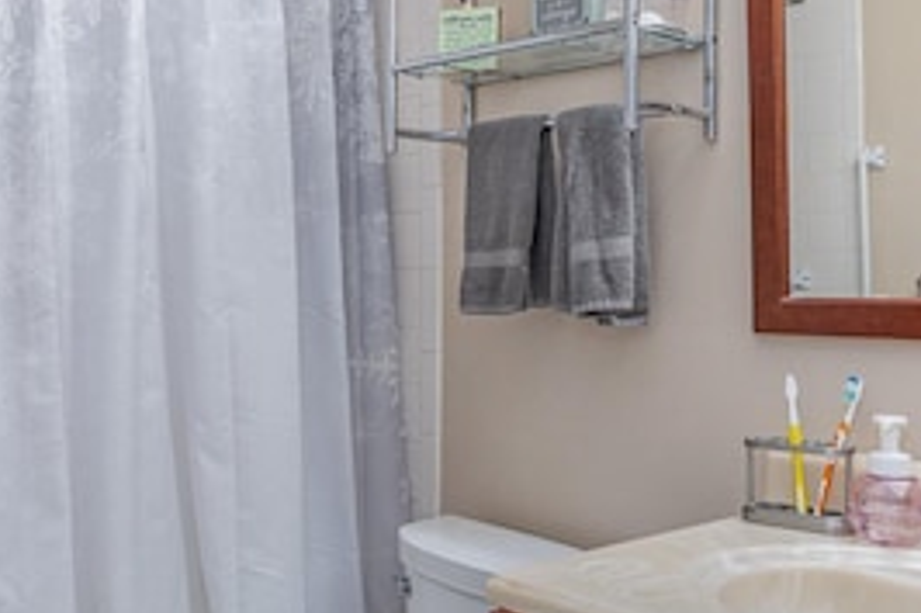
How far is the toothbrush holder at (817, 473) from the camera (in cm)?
136.3
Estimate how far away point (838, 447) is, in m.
1.359
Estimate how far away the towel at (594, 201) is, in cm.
160.2
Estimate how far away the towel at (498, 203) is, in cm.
173.8
